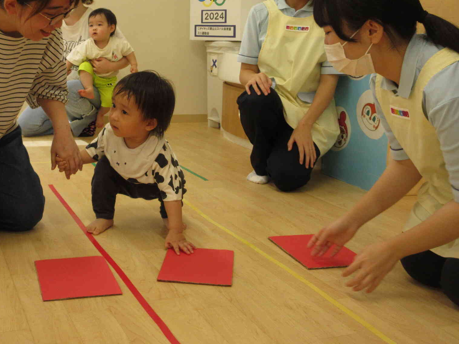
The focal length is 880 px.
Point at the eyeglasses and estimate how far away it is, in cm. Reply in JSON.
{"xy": [57, 16], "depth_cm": 243.3}
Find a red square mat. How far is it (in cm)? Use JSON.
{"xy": [305, 253], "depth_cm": 263.9}
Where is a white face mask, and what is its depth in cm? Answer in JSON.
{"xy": [348, 63], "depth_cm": 231.2}
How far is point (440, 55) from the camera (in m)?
2.192
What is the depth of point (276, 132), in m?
3.533
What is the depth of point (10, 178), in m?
2.832
